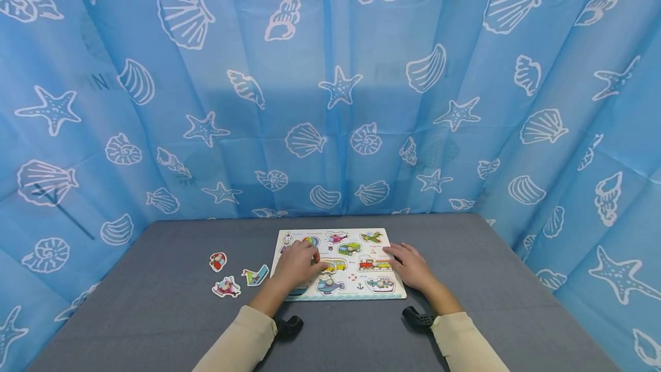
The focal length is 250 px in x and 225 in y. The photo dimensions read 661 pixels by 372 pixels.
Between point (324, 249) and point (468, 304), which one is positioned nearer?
point (468, 304)

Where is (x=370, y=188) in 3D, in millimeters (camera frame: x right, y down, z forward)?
(121, 10, 672)

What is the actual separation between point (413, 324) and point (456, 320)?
79mm

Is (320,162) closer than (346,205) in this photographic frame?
Yes

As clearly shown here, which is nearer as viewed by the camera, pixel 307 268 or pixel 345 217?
pixel 307 268

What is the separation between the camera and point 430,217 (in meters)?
0.75

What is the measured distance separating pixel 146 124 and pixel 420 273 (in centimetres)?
72.1

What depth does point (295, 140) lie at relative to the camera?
586mm

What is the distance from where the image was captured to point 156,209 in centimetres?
73.2

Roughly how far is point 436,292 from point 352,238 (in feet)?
0.84

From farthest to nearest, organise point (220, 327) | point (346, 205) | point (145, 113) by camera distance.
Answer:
point (346, 205), point (145, 113), point (220, 327)

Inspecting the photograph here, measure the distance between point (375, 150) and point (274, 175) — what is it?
10.73 inches

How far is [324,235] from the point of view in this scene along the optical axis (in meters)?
0.68

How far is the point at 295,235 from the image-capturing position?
67.9 centimetres

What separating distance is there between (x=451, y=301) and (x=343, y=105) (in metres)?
0.48

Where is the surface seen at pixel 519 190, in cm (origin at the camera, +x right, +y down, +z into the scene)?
(54.0, 1.8, 68.7)

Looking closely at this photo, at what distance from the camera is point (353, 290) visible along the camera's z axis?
0.53m

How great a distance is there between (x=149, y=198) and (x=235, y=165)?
301 mm

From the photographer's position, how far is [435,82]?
510mm

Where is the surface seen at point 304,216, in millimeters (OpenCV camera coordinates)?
(-68, 109, 761)

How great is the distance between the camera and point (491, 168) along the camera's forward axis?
0.67m

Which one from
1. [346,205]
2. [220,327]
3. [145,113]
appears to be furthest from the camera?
[346,205]

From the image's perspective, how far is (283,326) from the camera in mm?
449
